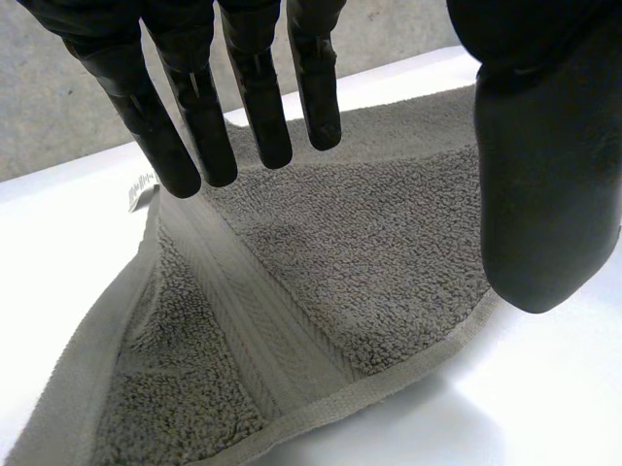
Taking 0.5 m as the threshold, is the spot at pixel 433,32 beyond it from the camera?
Yep

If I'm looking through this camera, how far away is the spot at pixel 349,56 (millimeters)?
Approx. 844 mm

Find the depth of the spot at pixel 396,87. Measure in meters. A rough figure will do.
Approx. 0.70 m

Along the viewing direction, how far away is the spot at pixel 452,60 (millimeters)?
Approx. 829 mm

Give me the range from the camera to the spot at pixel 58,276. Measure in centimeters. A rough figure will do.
Approx. 31 cm

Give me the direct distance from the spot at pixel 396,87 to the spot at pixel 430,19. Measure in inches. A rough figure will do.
Approx. 14 in

